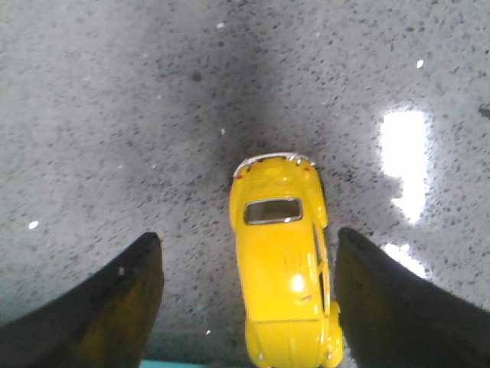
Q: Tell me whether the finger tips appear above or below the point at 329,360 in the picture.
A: Above
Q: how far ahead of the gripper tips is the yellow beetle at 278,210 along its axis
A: 0.048 m
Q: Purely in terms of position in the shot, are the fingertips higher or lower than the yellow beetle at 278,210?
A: Lower
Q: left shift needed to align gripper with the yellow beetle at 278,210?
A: No
